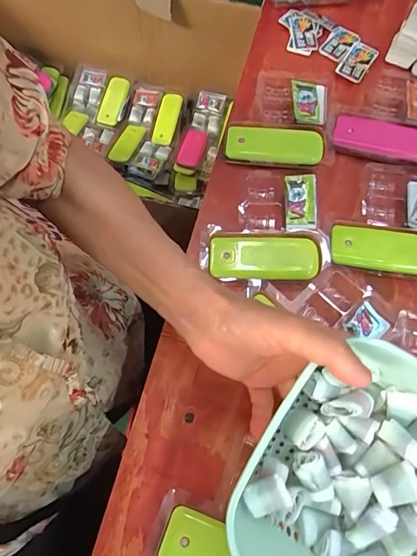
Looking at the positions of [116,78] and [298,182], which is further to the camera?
[116,78]

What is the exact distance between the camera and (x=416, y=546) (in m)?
0.25

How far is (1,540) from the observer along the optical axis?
335 mm

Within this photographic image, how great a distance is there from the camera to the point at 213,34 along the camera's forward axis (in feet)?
2.23

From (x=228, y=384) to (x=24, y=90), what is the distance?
0.909 ft

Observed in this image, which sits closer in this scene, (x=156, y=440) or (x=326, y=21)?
(x=156, y=440)

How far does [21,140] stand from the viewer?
24.3 centimetres

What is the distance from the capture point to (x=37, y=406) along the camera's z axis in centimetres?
25.1

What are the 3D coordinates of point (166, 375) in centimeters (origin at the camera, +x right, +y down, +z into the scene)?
(-3.8, 8.9, 34.2)

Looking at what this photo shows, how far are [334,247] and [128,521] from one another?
1.021 feet

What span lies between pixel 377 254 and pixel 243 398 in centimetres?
19.4

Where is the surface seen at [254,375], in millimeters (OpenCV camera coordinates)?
(33, 72, 282)

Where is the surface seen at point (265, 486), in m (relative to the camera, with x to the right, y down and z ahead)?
(0.036, 0.134, 0.244)

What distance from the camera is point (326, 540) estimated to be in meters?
0.26

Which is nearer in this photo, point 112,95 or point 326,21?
point 326,21

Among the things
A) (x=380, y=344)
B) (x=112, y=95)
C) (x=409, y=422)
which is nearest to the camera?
(x=380, y=344)

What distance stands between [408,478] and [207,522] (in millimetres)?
152

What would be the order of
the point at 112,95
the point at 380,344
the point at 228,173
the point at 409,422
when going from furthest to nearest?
the point at 112,95 > the point at 228,173 > the point at 409,422 > the point at 380,344

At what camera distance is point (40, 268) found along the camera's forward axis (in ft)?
0.81

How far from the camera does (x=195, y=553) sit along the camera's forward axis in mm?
287

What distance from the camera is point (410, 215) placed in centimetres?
40.1

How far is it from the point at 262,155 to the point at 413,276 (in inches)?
7.84

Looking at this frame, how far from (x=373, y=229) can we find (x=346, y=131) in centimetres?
12.0
